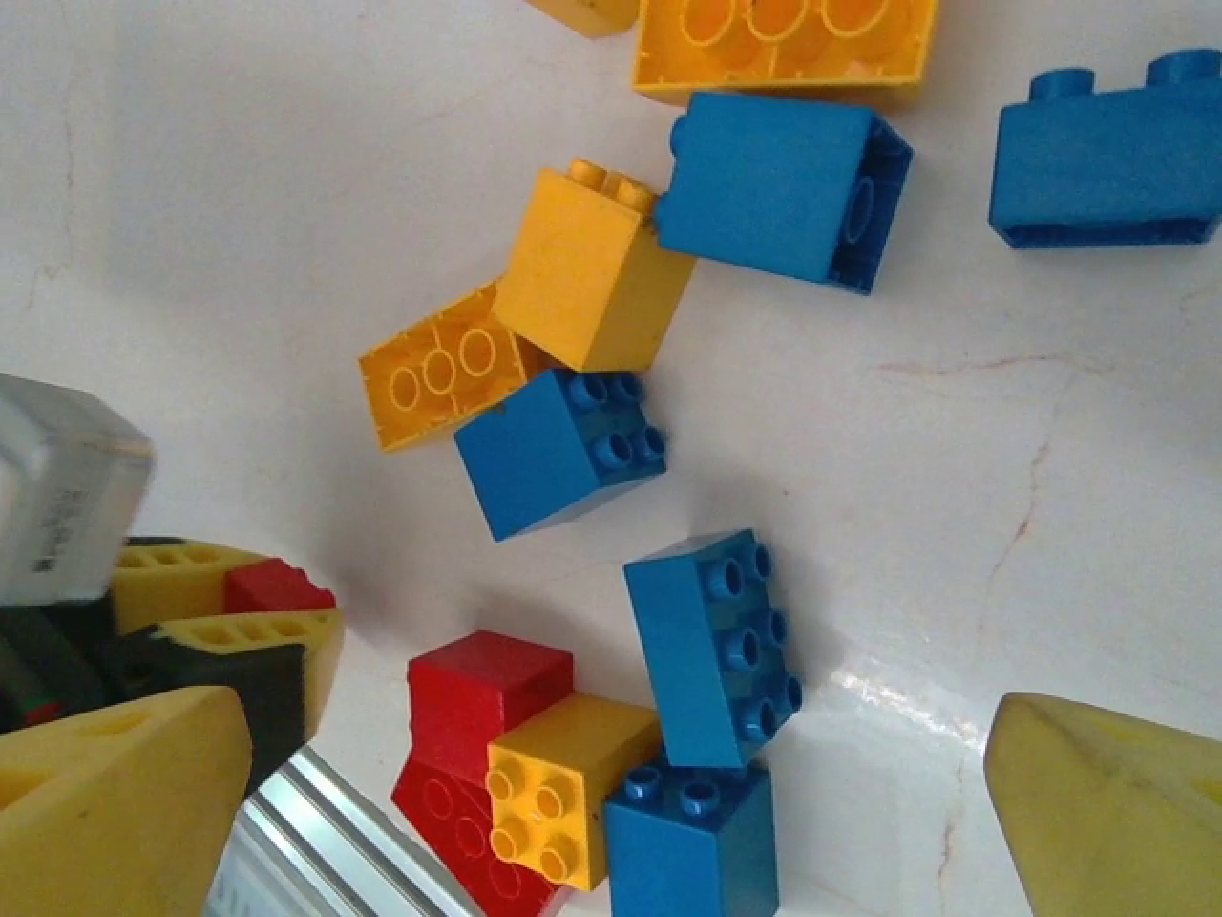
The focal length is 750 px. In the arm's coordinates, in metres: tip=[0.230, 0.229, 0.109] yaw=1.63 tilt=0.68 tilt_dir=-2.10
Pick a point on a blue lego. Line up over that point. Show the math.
Blue lego: pixel (711, 629)
Spot straight below the gripper: (850, 564)
Gap right in the picture ≈ -0.021 m
Gap up in the picture ≈ -0.011 m
Picture right, in the arm's axes = (cos(yaw), sin(yaw)) = (cos(1.63), sin(1.63)) = (-0.059, 0.998)
Picture up, in the arm's axes = (-sin(yaw), cos(yaw)) = (-0.998, -0.059)
Move = gap right × picture right + gap up × picture up = -0.021 × (-0.059, 0.998) + (-0.011) × (-0.998, -0.059) = (0.012, -0.020) m
New position = tip + move = (0.230, 0.229) + (0.012, -0.020) = (0.242, 0.209) m
Distance to move = √(0.012² + (-0.020)²) = 0.023 m
Already lined up (within 0.02 m)? 0.023 ≥ 0.02, so no
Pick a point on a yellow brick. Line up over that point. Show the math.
Yellow brick: pixel (554, 768)
Spot straight below the gripper: (850, 564)
Gap right in the picture ≈ -0.059 m
Gap up in the picture ≈ -0.053 m
Picture right, in the arm's axes = (cos(yaw), sin(yaw)) = (cos(1.63), sin(1.63)) = (-0.059, 0.998)
Picture up, in the arm's axes = (-sin(yaw), cos(yaw)) = (-0.998, -0.059)
Move = gap right × picture right + gap up × picture up = -0.059 × (-0.059, 0.998) + (-0.053) × (-0.998, -0.059) = (0.056, -0.056) m
New position = tip + move = (0.230, 0.229) + (0.056, -0.056) = (0.286, 0.173) m
Distance to move = √(0.056² + (-0.056)²) = 0.079 m
Already lined up (within 0.02 m)? 0.079 ≥ 0.02, so no
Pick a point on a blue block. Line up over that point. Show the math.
Blue block: pixel (787, 186)
Spot straight below the gripper: (850, 564)
Gap right in the picture ≈ -0.005 m
Gap up in the picture ≈ 0.079 m
Picture right, in the arm's axes = (cos(yaw), sin(yaw)) = (cos(1.63), sin(1.63)) = (-0.059, 0.998)
Picture up, in the arm's axes = (-sin(yaw), cos(yaw)) = (-0.998, -0.059)
Move = gap right × picture right + gap up × picture up = -0.005 × (-0.059, 0.998) + 0.079 × (-0.998, -0.059) = (-0.079, -0.010) m
New position = tip + move = (0.230, 0.229) + (-0.079, -0.010) = (0.151, 0.219) m
Distance to move = √((-0.079)² + (-0.010)²) = 0.080 m
Already lined up (within 0.02 m)? 0.080 ≥ 0.02, so no
